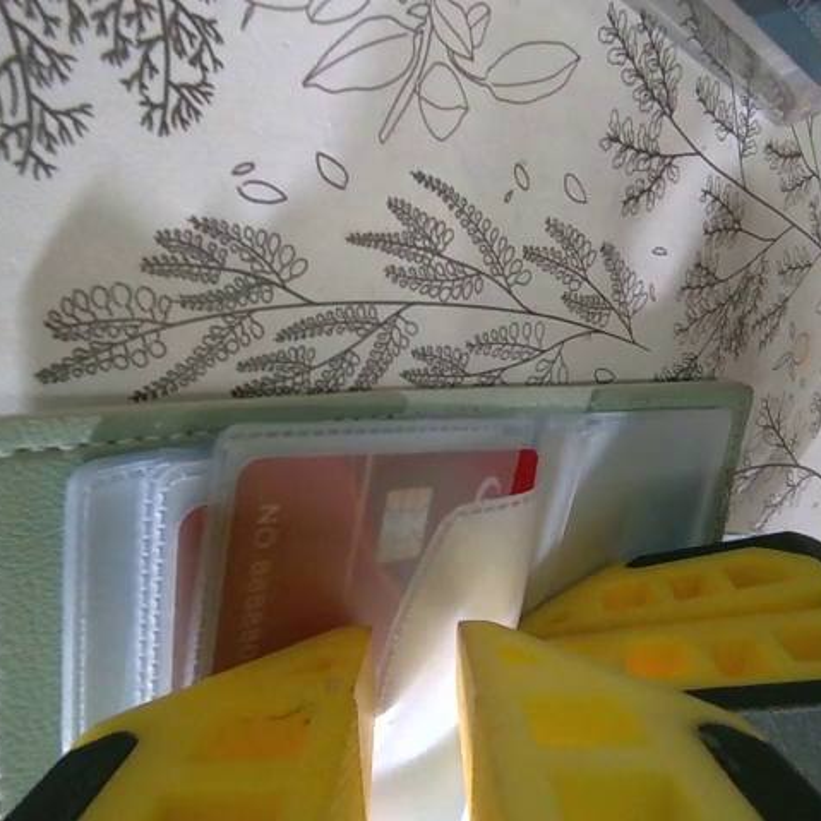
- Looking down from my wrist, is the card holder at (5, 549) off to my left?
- yes
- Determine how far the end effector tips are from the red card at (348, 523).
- 2.2 cm
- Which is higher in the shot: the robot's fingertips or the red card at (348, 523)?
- the red card at (348, 523)
